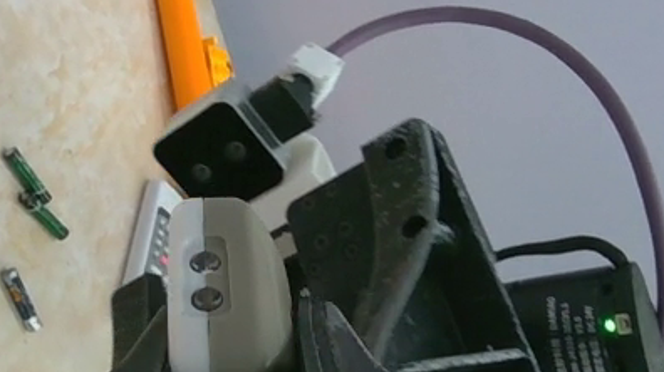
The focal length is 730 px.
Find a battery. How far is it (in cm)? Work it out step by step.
Location: (10, 279)
Edge pixels: (5, 268), (36, 331)
Apparent size = √((36 − 5)² + (331 − 268)²) = 70 px
Real size ≈ 4.5 cm
Distance = focal length × real size ÷ apparent size = 730 × 4.5 ÷ 70 = 46.9 cm
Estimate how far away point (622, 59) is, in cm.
70.9
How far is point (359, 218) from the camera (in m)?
0.237
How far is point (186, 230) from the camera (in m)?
0.127
